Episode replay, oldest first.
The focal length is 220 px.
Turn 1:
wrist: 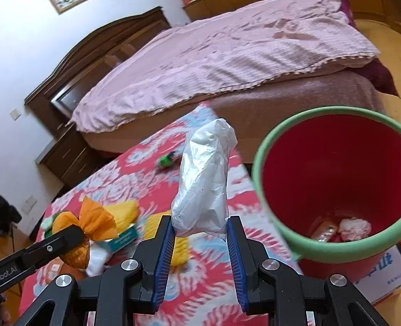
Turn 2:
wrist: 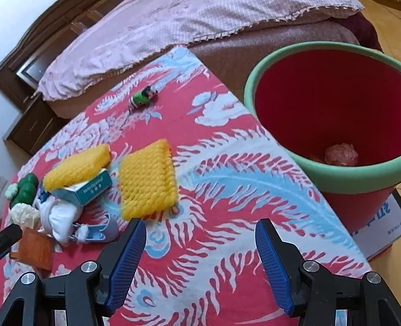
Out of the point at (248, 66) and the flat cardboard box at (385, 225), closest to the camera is the flat cardboard box at (385, 225).
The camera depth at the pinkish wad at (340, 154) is 374 mm.
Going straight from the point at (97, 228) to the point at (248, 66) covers 576 mm.
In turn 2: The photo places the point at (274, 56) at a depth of 278 mm.
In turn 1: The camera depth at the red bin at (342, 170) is 361 mm.
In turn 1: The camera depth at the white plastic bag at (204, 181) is 126 mm.
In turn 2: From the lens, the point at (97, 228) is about 202 mm away.
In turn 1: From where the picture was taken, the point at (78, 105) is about 1779 mm away.
